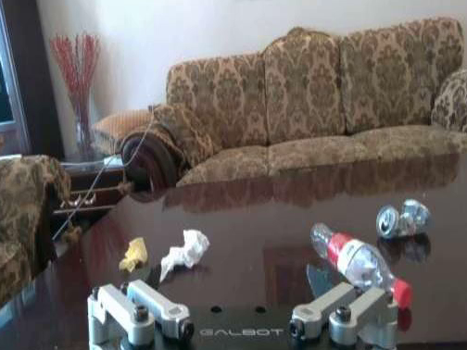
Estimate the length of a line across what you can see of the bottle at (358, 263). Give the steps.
True span: about 20.7 cm
Endpoints: (311, 240), (411, 290)
Span in the image = sqrt((411 - 311)^2 + (290 - 240)^2) = 112 px
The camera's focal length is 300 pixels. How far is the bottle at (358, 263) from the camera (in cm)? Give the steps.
Depth = focal length * true span / span in the image = 300 * 20.7 / 112 = 55.4 cm
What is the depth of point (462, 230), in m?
0.629
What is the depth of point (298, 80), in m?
2.096
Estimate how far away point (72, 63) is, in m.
2.498
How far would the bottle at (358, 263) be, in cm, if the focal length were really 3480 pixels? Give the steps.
Depth = focal length * true span / span in the image = 3480 * 20.7 / 112 = 643.2 cm
